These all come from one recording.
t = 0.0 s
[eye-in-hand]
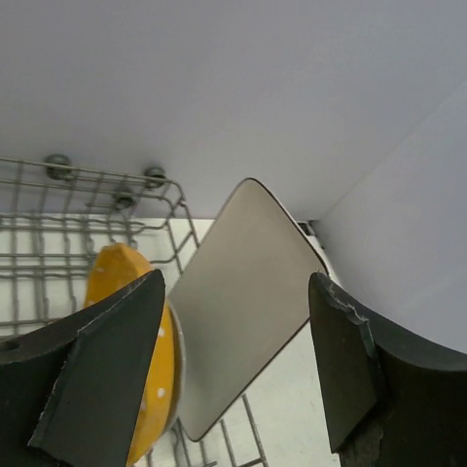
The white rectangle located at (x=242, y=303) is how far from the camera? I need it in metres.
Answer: 0.357m
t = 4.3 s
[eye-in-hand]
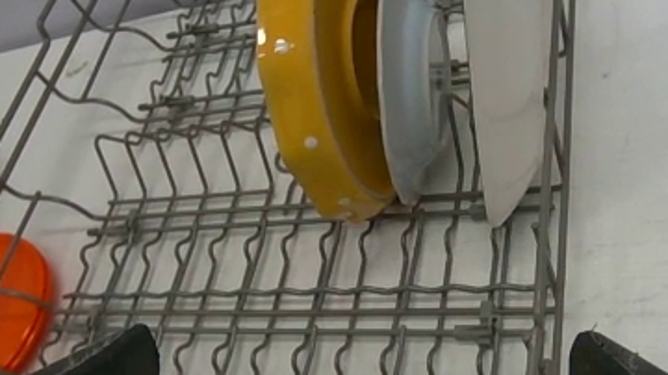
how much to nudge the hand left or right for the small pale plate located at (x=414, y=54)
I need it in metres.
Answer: 0.017m to the right
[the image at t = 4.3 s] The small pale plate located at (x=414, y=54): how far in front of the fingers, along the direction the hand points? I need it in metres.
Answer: 0.257m
